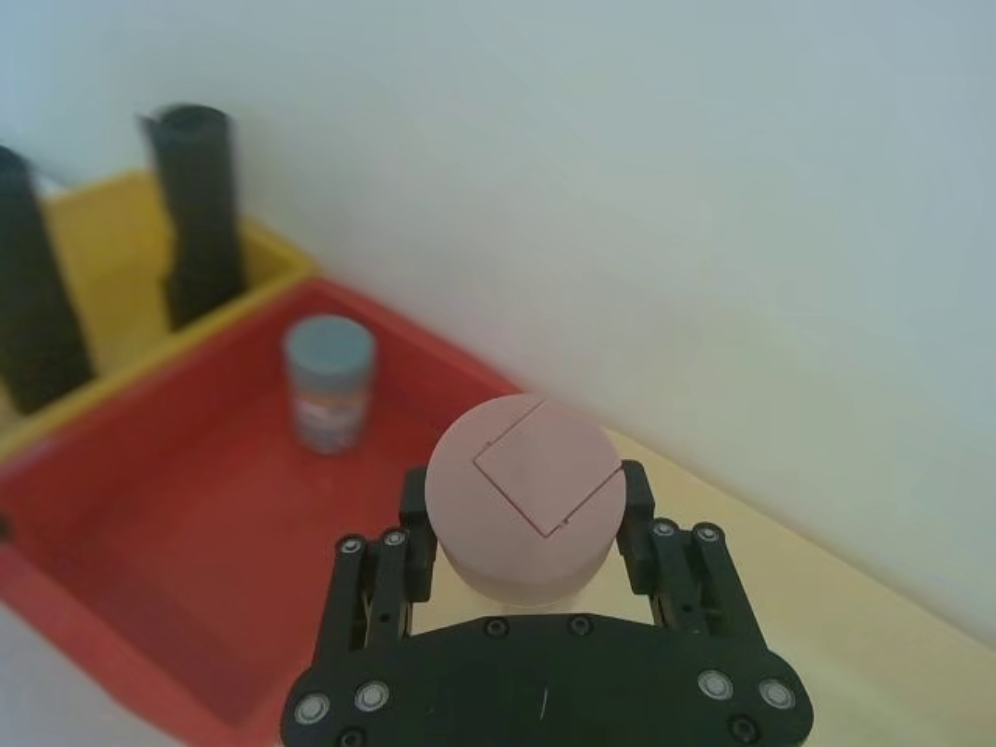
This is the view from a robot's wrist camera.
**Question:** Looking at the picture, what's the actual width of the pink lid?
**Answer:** 5.0 cm

